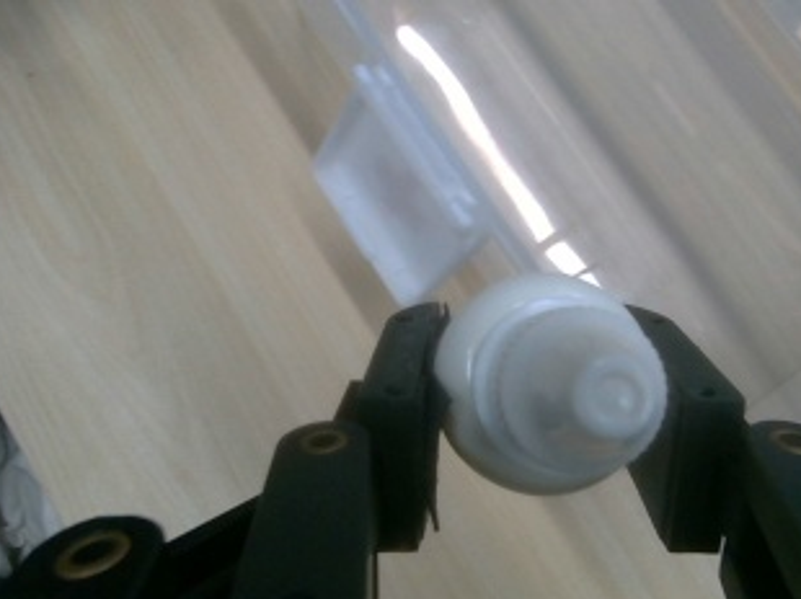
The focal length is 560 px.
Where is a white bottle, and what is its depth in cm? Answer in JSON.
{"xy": [551, 373], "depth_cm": 7.1}
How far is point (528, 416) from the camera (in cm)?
7.3
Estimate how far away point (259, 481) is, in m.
0.248
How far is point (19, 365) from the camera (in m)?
0.251
